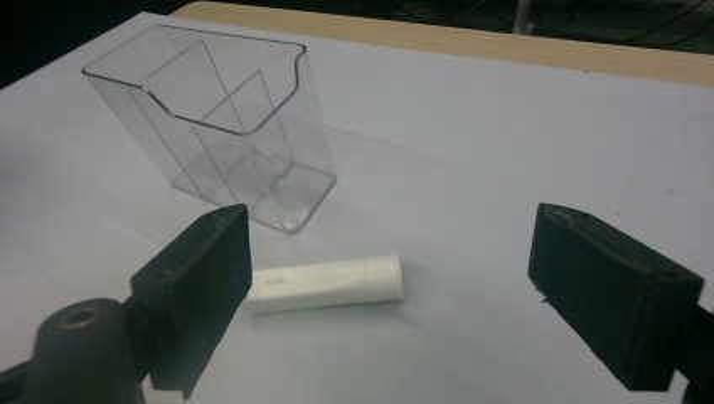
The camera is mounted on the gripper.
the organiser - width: 15.5 cm
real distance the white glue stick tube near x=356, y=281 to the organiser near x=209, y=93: 16.5 cm
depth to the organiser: 25.0 cm
